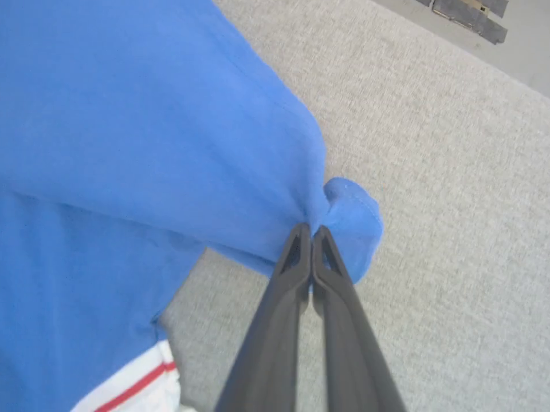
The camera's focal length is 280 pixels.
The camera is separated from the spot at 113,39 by 16 centimetres.
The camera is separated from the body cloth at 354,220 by 14 centimetres.
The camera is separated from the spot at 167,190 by 15 centimetres.
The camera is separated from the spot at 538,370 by 16 centimetres.
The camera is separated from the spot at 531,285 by 16 centimetres.
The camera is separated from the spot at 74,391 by 15 centimetres.
